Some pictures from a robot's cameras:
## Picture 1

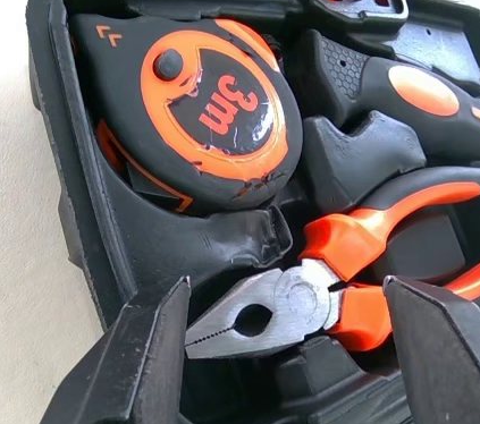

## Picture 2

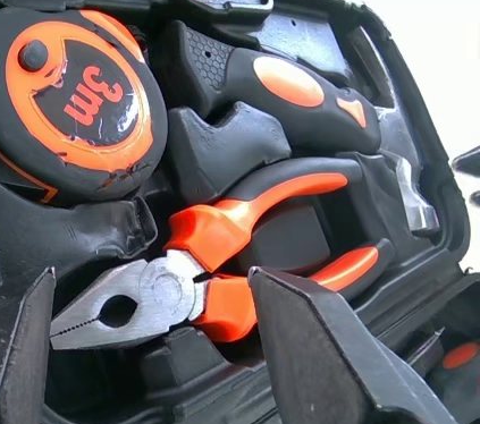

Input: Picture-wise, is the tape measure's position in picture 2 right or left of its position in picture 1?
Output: Left
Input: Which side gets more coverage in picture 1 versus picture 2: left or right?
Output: Left
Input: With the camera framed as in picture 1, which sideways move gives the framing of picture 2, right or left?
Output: Right
